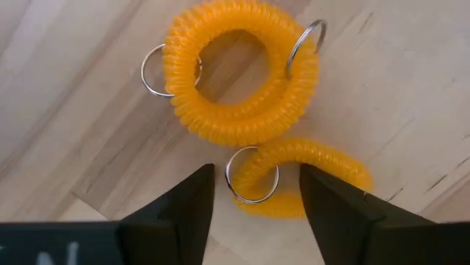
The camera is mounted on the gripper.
Input: Q: fingertip offset to the small orange coiled spring keychain @ (x=244, y=124) in gripper frame?
Output: 0.8 cm left, 3.0 cm up and 1.6 cm back
Input: What is the Euclidean distance from the gripper fingertips to the coil @ (x=281, y=151)?
Output: Around 2.3 cm
